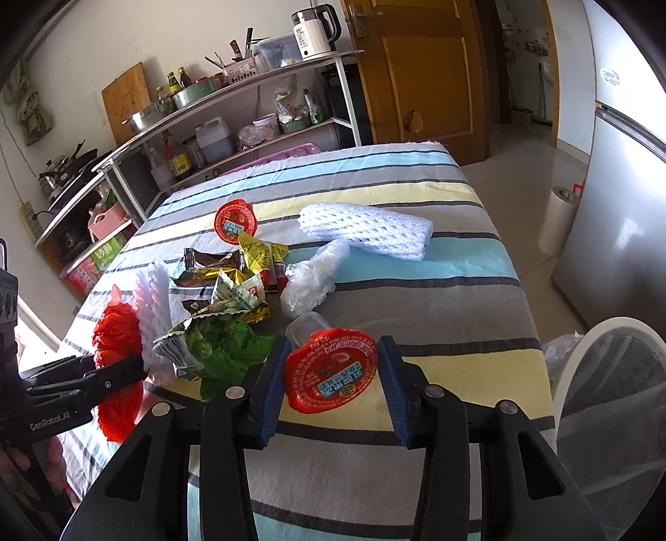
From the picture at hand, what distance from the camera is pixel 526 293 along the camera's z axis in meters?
0.66

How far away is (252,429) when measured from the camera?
2.51 inches

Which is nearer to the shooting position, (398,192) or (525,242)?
(398,192)

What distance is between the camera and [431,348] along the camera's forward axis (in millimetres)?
136

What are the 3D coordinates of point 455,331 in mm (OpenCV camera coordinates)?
(74, 31, 138)

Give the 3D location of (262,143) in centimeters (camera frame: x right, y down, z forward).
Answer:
(-33.8, -66.4, 108.6)

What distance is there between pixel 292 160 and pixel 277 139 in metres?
0.86

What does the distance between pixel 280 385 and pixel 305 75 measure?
1429mm

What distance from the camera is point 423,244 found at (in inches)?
6.46

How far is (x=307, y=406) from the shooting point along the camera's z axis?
108 mm

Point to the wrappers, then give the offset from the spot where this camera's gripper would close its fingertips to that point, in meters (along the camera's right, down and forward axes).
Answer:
[225, 287], offset (-0.068, -0.032, 0.024)

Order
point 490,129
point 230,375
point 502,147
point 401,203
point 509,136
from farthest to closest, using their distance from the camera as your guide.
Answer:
point 490,129 → point 509,136 → point 502,147 → point 401,203 → point 230,375

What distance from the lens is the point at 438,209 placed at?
0.22 meters

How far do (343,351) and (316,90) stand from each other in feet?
4.67

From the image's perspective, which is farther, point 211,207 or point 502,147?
point 502,147

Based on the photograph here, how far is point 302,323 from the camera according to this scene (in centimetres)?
14.5

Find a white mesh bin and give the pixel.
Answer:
(616, 416)

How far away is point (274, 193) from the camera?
329 millimetres

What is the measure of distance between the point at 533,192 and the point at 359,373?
4.885ft
